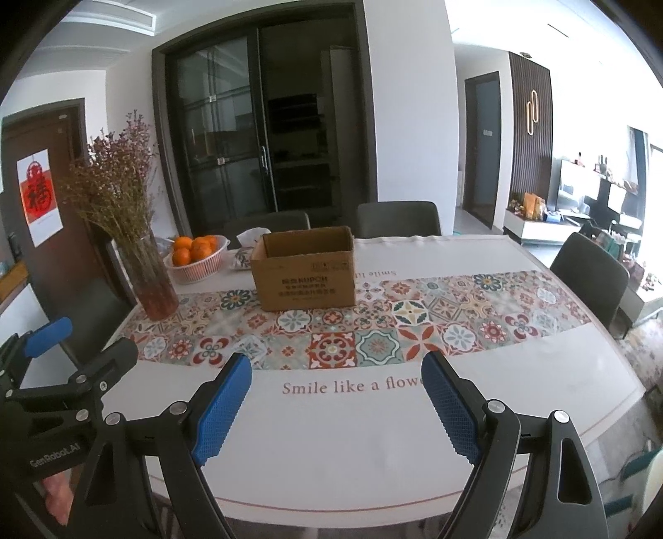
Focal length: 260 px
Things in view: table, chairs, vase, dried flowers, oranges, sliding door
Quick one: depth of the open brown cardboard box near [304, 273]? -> 0.56 metres
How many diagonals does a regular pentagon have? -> Five diagonals
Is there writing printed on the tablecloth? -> Yes, there are words printed on it in red.
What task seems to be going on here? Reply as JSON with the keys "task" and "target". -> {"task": "two grippers reaching over a dining table, perhaps to handle a carton", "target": "brown cardboard box"}
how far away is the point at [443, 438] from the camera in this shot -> 0.32 metres
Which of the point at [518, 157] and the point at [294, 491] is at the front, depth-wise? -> The point at [294, 491]
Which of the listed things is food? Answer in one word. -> Oranges
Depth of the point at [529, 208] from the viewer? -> 2.07 metres
